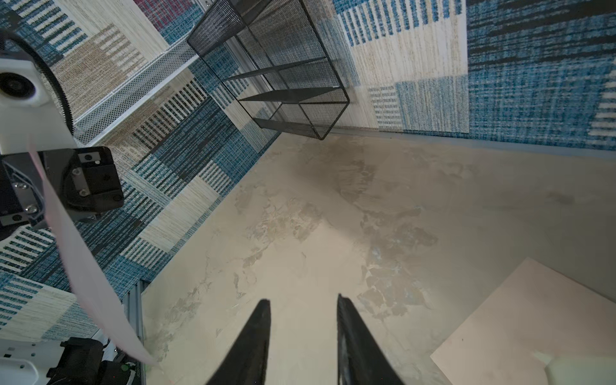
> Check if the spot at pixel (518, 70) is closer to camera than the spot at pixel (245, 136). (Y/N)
Y
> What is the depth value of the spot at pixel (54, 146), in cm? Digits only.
21.7
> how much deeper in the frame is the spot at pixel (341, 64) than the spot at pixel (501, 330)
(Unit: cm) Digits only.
27.1
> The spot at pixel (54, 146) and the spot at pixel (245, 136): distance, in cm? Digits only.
62.5
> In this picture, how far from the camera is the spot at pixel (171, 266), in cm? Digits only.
67.0
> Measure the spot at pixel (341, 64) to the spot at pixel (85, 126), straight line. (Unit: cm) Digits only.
63.9
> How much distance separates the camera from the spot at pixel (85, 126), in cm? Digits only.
53.5
